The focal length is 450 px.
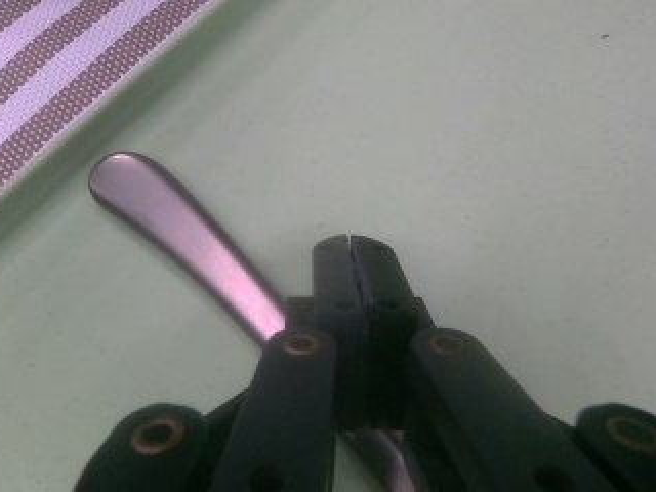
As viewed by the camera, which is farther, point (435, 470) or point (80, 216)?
point (80, 216)

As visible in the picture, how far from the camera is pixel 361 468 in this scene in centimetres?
8.8

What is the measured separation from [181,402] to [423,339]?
6.7cm

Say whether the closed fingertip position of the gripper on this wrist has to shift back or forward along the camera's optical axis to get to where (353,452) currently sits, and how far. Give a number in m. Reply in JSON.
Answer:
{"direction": "back", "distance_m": 0.026}

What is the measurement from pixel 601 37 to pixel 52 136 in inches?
6.82

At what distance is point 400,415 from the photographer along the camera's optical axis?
0.079 m

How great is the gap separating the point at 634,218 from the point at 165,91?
0.454 ft

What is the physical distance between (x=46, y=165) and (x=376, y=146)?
0.300ft

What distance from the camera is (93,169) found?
0.396 feet

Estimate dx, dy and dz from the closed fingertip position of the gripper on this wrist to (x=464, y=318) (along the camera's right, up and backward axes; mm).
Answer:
(31, -11, -3)

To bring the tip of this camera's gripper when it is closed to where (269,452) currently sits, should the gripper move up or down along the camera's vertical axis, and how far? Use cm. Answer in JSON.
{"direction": "down", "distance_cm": 1.6}

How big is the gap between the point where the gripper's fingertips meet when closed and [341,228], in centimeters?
1.5

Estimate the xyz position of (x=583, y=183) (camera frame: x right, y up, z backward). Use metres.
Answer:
(0.072, 0.018, -0.129)

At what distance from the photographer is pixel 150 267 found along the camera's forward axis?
11.7 cm

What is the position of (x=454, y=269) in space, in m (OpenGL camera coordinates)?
(0.033, -0.006, -0.121)

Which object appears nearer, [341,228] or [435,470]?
[435,470]

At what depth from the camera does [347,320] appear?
0.077 m

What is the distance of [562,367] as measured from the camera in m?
0.115

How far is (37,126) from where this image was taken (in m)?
0.131

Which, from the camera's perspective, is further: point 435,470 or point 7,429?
point 7,429

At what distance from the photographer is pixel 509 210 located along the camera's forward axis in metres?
0.126

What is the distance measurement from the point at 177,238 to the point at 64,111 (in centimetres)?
6.0

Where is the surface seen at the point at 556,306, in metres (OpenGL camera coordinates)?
(0.060, -0.016, -0.119)

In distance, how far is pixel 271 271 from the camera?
116mm

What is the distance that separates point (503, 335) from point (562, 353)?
0.015m
